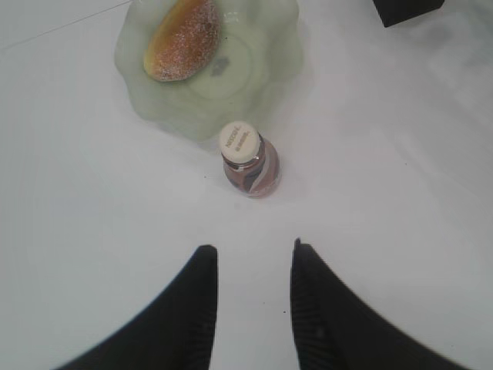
Question: Determine if the end effector, advanced 50 cm along its pointing direction, would still be short of the bread.
Answer: No.

Question: In the camera on the hand, the bread is how much up or down from the gripper center line? Answer in cm. Roughly is fine.
Answer: Up by 5 cm.

Question: how far is the bread off the gripper centerline, left or right? Answer in cm. Roughly is fine.
Answer: Left by 8 cm.

